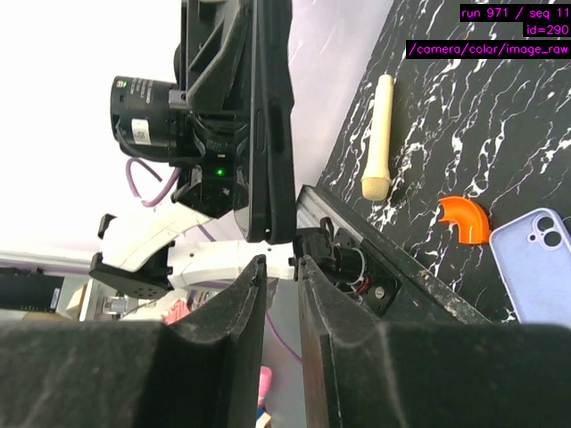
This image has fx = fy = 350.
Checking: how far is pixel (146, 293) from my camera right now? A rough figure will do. Around 53 cm
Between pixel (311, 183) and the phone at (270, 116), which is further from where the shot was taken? Pixel (311, 183)
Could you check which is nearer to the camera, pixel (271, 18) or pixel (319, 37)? Pixel (271, 18)
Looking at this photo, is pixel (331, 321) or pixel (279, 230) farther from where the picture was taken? Pixel (279, 230)
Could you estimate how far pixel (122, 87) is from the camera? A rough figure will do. Around 29 cm
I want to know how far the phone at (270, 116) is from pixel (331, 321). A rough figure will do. Around 9 cm
